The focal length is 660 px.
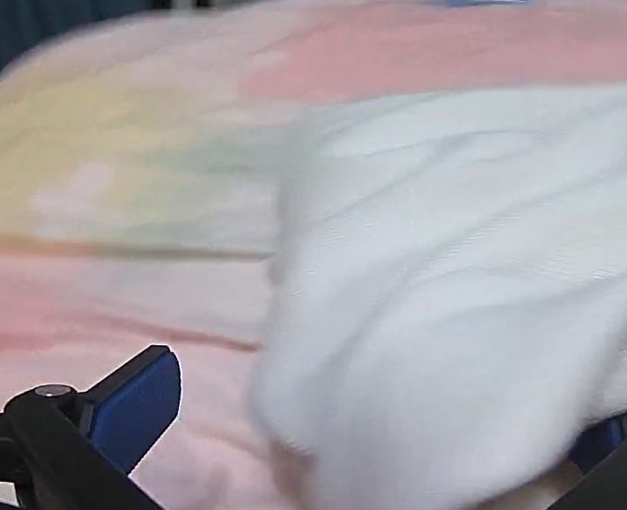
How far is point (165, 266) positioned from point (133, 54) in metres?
0.339

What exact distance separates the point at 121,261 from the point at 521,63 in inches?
14.39

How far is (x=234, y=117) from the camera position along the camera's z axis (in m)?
0.464

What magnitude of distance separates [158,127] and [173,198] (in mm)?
116

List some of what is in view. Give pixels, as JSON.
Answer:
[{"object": "pastel bed sheet", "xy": [85, 203]}, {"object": "white garment", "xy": [571, 221]}]

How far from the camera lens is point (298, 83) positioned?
20.18 inches

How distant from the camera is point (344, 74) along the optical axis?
0.515 metres

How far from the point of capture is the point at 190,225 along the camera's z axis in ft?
1.128

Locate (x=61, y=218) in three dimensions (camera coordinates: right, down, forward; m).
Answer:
(-0.148, -0.019, 0.361)

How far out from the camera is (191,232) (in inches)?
13.30

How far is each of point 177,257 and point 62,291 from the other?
6.1 cm

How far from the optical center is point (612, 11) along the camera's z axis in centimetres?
58.7

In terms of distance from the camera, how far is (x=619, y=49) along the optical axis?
0.514 m

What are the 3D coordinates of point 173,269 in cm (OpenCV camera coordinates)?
(-6.8, 0.8, 31.4)

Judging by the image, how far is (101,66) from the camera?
0.572 meters
